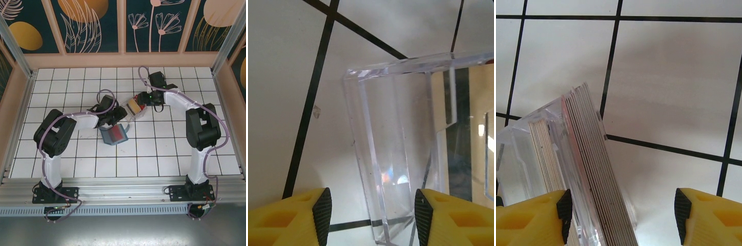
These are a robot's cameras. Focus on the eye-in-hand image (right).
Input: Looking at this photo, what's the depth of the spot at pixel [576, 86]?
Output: 18 centimetres.
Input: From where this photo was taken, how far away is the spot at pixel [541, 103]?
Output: 19 centimetres.
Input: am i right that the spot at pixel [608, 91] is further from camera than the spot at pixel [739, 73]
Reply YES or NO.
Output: YES.
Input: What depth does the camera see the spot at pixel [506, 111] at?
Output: 20 centimetres.
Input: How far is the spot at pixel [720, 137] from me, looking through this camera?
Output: 15 centimetres.
